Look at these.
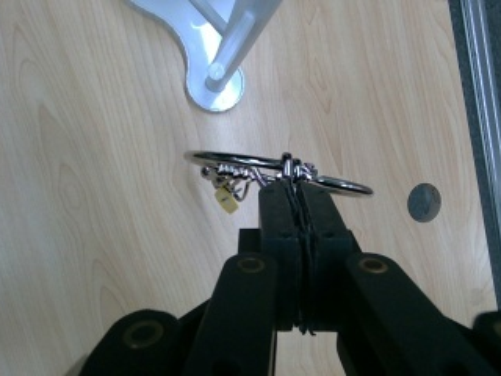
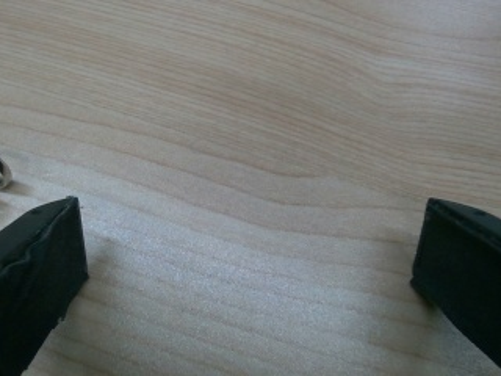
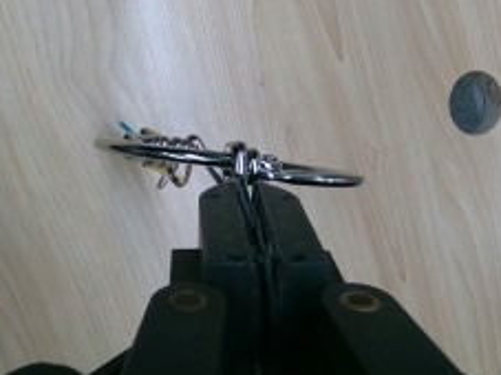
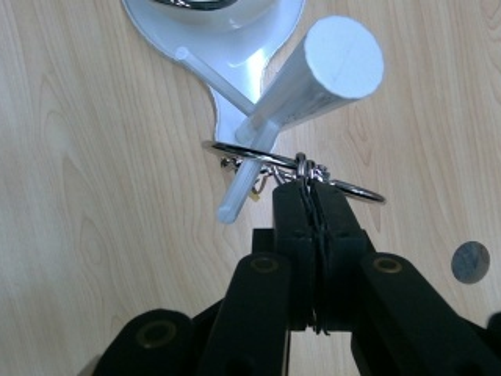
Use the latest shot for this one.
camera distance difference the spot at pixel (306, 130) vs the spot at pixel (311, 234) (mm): 255
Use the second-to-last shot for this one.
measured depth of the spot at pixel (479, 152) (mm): 397
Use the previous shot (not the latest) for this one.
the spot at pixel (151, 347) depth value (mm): 61
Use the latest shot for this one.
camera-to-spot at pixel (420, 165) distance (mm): 352
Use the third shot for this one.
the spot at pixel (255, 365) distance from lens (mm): 83
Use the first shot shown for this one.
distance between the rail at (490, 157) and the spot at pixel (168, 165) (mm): 1194
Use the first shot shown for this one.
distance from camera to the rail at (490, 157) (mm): 1125
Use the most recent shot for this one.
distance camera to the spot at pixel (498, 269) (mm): 371
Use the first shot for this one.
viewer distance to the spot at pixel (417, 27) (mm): 400
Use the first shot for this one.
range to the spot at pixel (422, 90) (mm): 406
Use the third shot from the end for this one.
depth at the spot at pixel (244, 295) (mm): 95
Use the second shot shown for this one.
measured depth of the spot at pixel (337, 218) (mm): 108
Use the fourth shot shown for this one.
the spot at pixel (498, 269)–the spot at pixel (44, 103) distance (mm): 500
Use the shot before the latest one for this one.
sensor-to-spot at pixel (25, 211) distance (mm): 290
